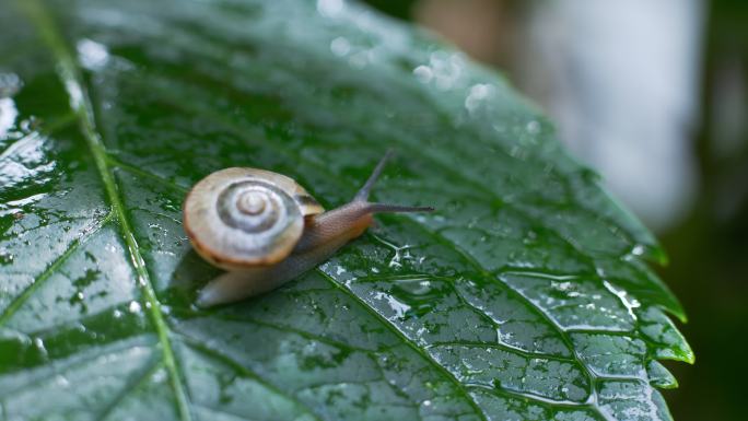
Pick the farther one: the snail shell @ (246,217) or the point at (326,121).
point at (326,121)
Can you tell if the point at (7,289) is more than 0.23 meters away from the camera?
no
